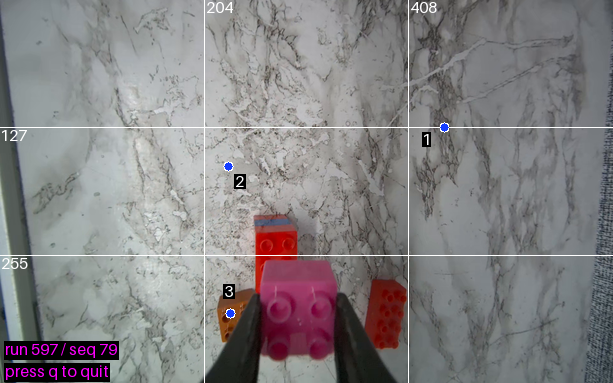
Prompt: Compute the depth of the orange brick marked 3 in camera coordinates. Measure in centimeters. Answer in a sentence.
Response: It's about 19.3 cm away.

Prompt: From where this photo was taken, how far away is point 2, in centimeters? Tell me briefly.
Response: Close to 20.5 cm.

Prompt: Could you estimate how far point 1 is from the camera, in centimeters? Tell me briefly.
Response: About 26.4 cm from the camera.

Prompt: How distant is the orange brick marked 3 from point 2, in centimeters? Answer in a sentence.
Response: That's roughly 12.5 cm.

